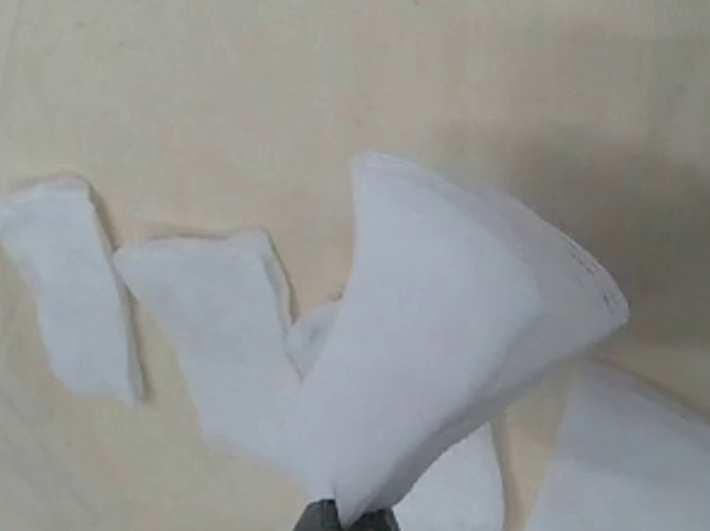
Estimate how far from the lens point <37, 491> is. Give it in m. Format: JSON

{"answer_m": 0.360}

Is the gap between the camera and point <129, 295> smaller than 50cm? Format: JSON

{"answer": true}

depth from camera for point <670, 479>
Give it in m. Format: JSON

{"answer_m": 0.174}

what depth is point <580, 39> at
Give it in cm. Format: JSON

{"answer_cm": 15.8}

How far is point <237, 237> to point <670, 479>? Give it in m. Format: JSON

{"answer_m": 0.113}

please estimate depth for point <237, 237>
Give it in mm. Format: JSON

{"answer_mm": 226}

